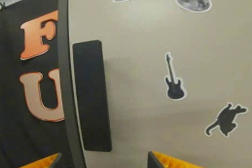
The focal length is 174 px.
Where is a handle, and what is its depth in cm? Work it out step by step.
Position in the image: (91, 95)
Opposite edges: (76, 98), (106, 95)
Apparent size = √((106 − 76)² + (98 − 95)²) = 30 px
Real size ≈ 3.3 cm
Depth = focal length × real size ÷ apparent size = 174 × 3.3 ÷ 30 = 19.1 cm
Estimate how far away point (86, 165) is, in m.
0.19
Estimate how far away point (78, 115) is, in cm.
18.8
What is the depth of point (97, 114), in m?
0.18
